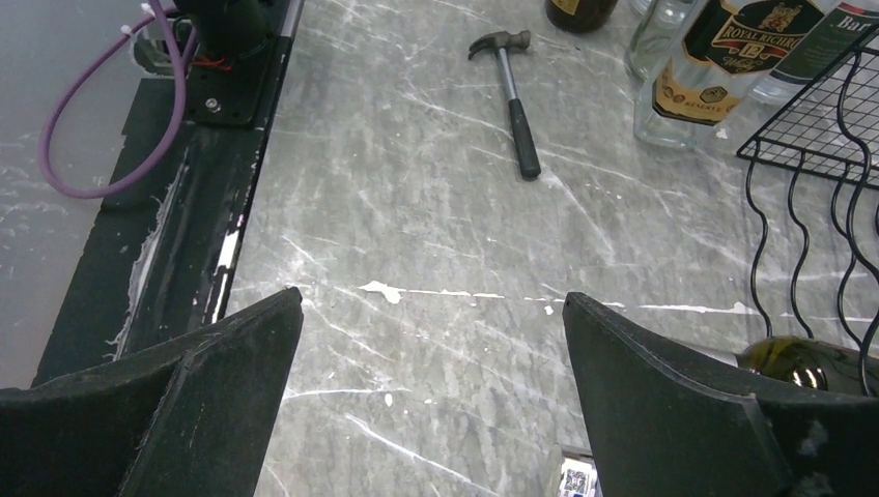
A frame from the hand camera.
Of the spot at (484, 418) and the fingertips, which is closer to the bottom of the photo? the spot at (484, 418)
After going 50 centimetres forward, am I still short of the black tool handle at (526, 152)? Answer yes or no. no
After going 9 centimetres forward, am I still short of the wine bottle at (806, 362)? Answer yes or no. no
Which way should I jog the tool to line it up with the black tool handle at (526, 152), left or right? right
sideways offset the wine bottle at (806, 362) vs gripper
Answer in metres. right: 0.237 metres
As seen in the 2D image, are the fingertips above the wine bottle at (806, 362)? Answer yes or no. yes
